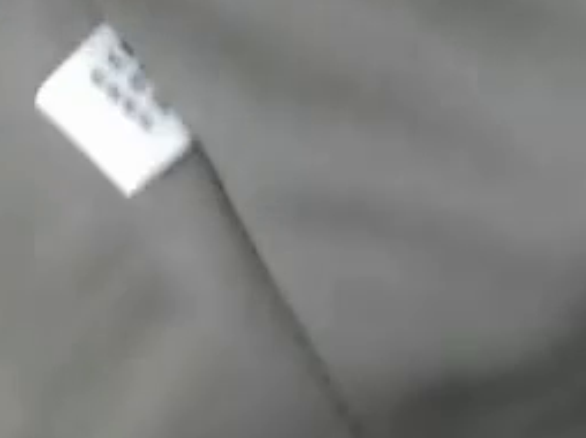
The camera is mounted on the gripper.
- camera to the small white tag distance pls
- 144 mm
- Judging by the image, how wide do you think the small white tag is?
- 14 mm
- The small white tag, length end to end?
- 20 mm
